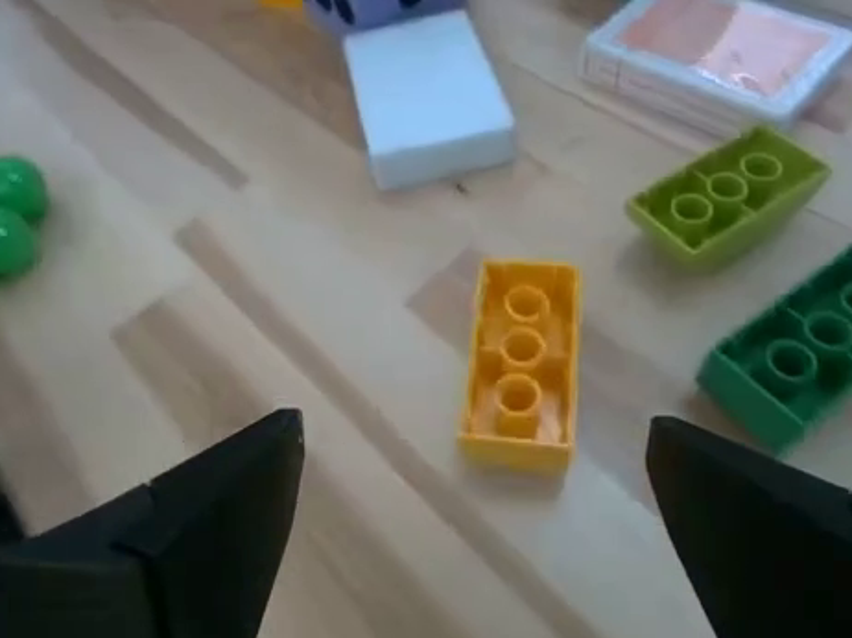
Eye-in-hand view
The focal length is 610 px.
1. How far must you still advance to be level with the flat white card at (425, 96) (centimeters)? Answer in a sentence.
The flat white card at (425, 96) lies ahead of the gripper tips, along the gripper axis, by 18 centimeters.
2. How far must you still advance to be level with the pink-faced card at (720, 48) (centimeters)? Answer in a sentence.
The pink-faced card at (720, 48) lies ahead of the gripper tips, along the gripper axis, by 18 centimeters.
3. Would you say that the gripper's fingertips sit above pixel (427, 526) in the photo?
Yes.
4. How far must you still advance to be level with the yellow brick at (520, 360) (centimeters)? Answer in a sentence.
The yellow brick at (520, 360) lies ahead of the gripper tips, along the gripper axis, by 7 centimeters.
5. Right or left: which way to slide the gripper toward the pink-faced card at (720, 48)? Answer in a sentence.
With respect to the fingers, the pink-faced card at (720, 48) is located on the right.
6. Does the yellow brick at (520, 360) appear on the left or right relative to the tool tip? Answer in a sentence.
To center on the yellow brick at (520, 360), the arm must translate right.
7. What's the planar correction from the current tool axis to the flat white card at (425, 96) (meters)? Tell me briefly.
Go 0.01 meters left and 0.06 meters up.
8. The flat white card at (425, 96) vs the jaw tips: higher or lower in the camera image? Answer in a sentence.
In the camera image, the flat white card at (425, 96) appears higher than the jaw tips.
